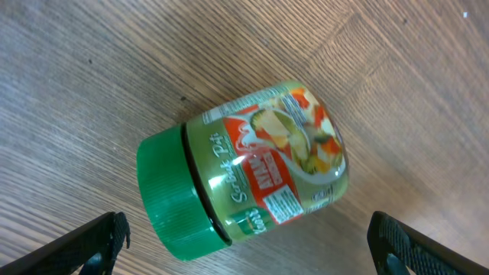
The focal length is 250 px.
Quick one: depth of the jar seen at column 243, row 168, in meters? A rough figure will do. Reply in plain English.
Answer: The jar seen at column 243, row 168 lies at roughly 0.10 m from the camera.
In the wrist view, how should the gripper be shifted to sit in line with the jar seen at column 243, row 168, in meters? A rough figure will do. Reply in plain English.
Answer: The planar move that aligns the end effector with the jar seen at column 243, row 168 is 0.00 m to the right and 0.02 m up.
